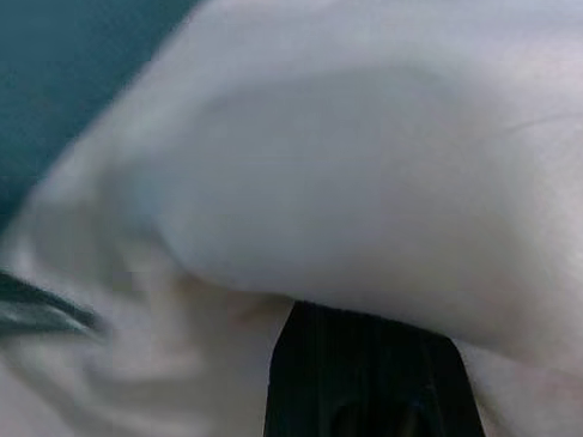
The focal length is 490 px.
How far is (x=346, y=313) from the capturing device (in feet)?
0.229

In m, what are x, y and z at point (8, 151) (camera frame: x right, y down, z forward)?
(-0.111, -0.026, 0.191)

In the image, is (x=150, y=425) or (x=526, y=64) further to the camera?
(x=150, y=425)

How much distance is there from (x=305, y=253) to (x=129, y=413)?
0.265 feet

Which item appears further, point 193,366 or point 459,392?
point 193,366

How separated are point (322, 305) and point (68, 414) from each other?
4.00 inches

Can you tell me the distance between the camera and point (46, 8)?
6.72 inches

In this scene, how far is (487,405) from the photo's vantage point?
0.240ft

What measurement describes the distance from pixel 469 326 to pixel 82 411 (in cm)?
10.9

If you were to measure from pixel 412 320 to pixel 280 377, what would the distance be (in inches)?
0.79

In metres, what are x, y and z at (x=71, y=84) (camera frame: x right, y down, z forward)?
(-0.086, -0.053, 0.189)

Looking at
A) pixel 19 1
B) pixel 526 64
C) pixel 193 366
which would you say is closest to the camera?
pixel 526 64

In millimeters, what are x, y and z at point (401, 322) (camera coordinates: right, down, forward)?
(15, 15, 69)

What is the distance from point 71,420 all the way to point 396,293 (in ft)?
0.365

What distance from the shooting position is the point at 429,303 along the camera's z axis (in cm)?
6.6

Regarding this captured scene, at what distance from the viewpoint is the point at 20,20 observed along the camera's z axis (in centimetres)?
16.8

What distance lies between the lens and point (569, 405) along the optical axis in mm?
69

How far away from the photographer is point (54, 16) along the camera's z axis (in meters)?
0.173

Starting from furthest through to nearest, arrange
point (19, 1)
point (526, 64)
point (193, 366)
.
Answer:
1. point (19, 1)
2. point (193, 366)
3. point (526, 64)

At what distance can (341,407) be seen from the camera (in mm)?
66

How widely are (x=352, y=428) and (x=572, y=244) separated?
3.7 centimetres

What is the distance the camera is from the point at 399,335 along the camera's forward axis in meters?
0.071
